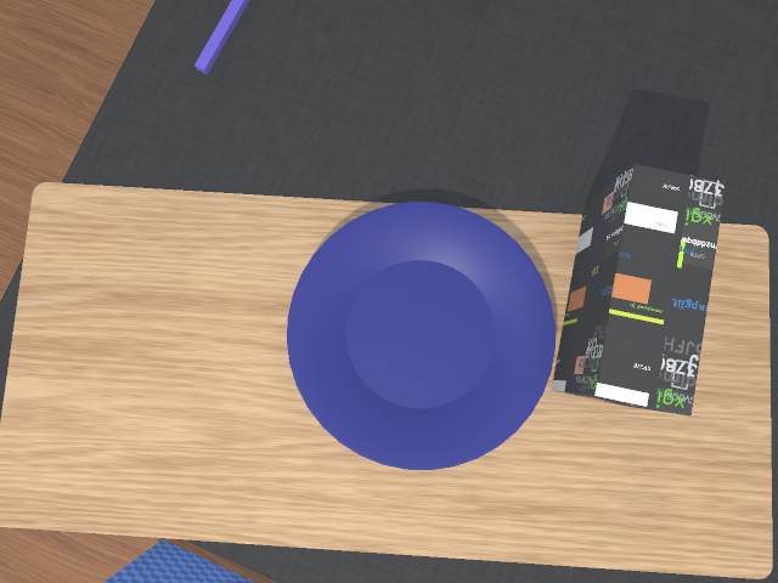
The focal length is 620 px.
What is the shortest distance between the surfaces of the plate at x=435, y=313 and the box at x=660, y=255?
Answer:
approximately 0.2 inches
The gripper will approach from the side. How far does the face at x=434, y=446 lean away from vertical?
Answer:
approximately 79°
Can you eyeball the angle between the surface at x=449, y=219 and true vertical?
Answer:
approximately 79°
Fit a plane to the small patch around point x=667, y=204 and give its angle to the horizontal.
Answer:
approximately 0°
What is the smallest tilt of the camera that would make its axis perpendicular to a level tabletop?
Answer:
approximately 7°
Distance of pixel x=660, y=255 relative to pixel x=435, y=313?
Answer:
approximately 5.9 inches
